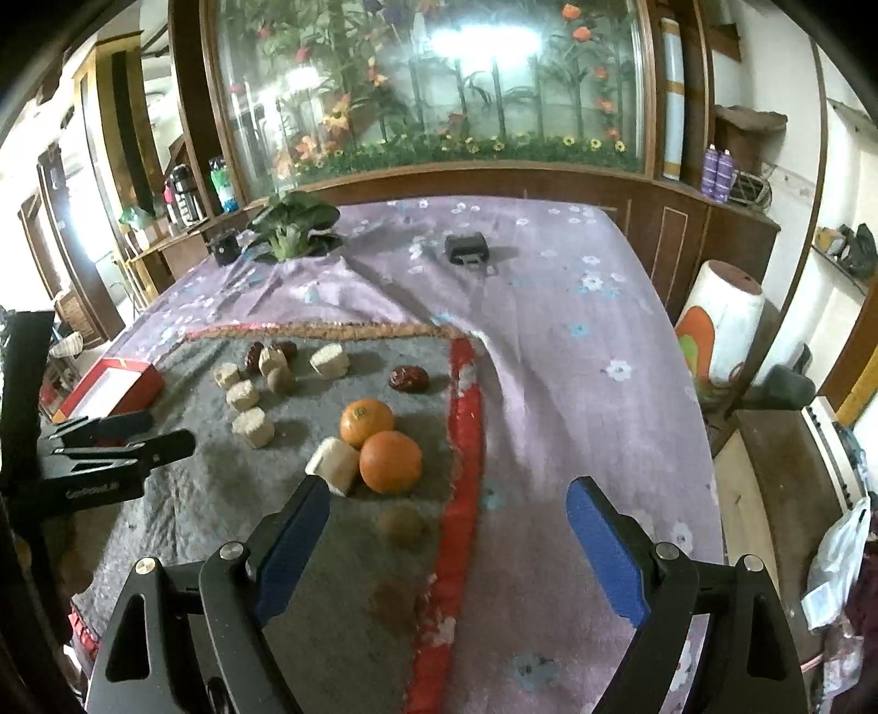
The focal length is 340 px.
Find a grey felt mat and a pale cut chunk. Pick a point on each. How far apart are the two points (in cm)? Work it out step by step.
Grey felt mat: at (341, 550), depth: about 16.3 cm
Pale cut chunk: at (333, 464), depth: about 17.8 cm
Difference in the image plane: about 4.5 cm
Depth difference = 17.8 - 16.3 = 1.5 cm
Straight-line distance = sqrt(difference in the image plane^2 + depth difference^2) = sqrt(4.5^2 + 1.5^2) = 4.7 cm
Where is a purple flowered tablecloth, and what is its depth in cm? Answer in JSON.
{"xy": [549, 341], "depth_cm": 26.9}
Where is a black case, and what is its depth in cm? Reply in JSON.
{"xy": [467, 247], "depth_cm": 37.3}
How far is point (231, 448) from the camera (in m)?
0.220
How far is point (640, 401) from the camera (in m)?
0.209
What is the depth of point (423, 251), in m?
0.420
